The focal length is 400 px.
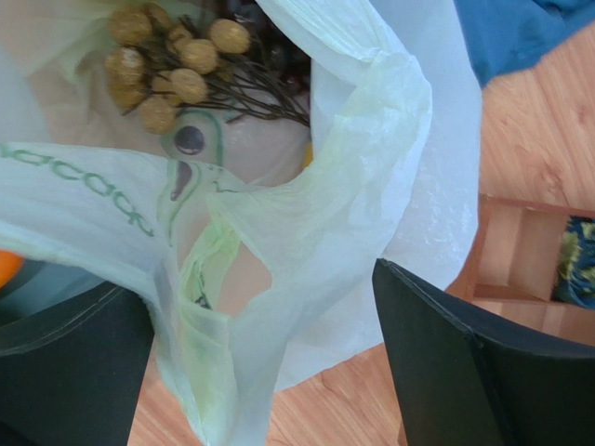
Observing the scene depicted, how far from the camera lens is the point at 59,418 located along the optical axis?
0.246 ft

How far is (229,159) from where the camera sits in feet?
1.02

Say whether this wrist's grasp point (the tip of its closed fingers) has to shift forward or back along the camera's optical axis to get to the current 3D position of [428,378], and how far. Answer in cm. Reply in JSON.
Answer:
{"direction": "back", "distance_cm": 4.8}

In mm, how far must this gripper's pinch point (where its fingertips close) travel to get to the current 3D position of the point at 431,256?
94

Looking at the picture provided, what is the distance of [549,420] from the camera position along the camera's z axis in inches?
2.38

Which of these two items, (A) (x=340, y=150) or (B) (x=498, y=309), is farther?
(B) (x=498, y=309)

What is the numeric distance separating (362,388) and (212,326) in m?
0.30

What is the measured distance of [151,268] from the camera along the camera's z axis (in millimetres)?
128

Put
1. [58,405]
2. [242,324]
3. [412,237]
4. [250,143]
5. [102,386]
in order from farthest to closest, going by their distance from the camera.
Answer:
[250,143]
[412,237]
[242,324]
[102,386]
[58,405]

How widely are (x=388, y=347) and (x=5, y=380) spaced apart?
10.8cm

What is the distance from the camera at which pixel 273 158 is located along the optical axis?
0.32m

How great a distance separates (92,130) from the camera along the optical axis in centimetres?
27.6

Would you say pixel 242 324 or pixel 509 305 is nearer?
pixel 242 324

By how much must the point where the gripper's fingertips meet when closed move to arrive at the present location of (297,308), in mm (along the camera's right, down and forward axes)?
(11, 13, -8)

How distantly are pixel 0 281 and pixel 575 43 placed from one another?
0.53 metres

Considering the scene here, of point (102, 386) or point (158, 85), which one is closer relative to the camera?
point (102, 386)

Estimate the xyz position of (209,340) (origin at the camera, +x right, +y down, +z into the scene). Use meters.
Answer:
(-0.030, 0.040, 0.134)

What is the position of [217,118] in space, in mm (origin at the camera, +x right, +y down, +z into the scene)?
(-62, -80, 303)

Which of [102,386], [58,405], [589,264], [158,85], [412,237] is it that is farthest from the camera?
[589,264]

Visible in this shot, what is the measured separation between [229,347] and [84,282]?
8.00 inches

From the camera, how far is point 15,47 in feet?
0.82

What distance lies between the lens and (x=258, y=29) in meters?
0.26

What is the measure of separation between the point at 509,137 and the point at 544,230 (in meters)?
0.09

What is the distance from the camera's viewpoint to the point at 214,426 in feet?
0.44

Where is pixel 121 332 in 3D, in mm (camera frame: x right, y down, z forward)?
(-48, 30, 105)

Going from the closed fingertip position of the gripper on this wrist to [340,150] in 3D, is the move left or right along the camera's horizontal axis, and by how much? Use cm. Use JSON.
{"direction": "right", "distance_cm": 2.9}
